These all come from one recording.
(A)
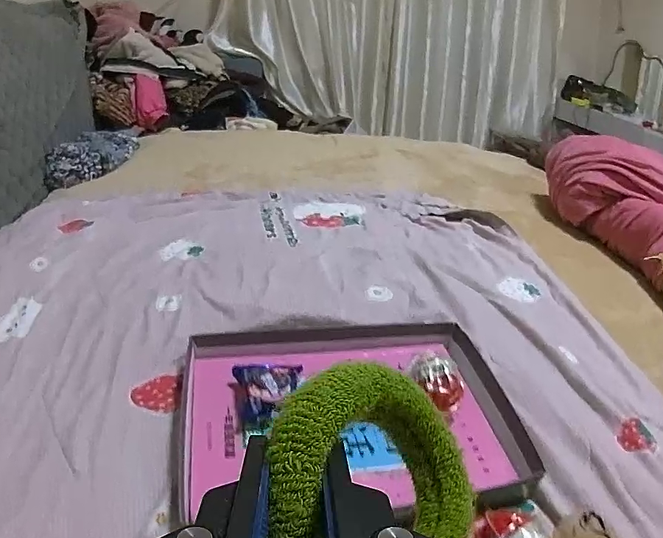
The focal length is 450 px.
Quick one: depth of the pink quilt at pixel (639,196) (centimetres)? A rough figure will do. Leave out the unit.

81

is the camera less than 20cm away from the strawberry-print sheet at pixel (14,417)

Nope.

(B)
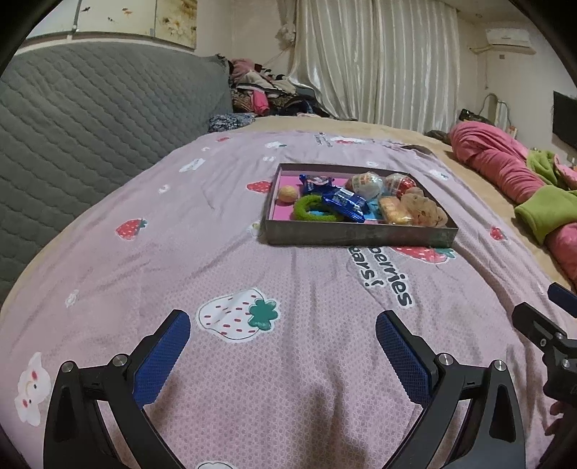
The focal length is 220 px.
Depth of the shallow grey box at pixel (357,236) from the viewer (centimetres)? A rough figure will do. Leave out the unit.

29

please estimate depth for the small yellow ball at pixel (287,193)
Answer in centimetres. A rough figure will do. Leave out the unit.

37

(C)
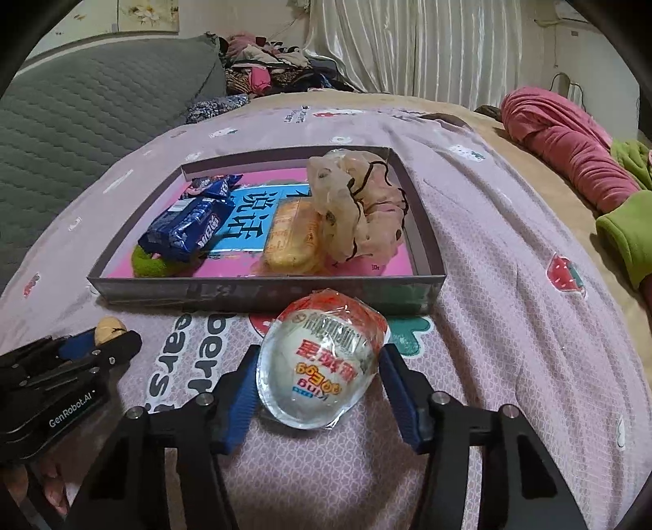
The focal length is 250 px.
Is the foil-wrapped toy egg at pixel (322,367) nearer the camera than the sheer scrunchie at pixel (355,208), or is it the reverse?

foil-wrapped toy egg

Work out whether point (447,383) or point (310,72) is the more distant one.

point (310,72)

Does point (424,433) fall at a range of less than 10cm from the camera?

Yep.

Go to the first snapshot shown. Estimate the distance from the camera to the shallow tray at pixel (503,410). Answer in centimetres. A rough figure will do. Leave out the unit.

41

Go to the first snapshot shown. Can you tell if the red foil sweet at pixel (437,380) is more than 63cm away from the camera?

Nope.

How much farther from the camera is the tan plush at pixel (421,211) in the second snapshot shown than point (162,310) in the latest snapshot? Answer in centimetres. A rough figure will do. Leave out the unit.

12

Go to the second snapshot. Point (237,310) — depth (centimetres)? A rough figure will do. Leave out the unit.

20

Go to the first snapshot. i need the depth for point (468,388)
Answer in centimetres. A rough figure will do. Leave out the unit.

46

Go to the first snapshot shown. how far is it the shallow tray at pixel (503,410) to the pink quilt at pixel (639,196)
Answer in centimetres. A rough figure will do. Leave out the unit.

71

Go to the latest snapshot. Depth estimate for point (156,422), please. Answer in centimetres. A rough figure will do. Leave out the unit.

6

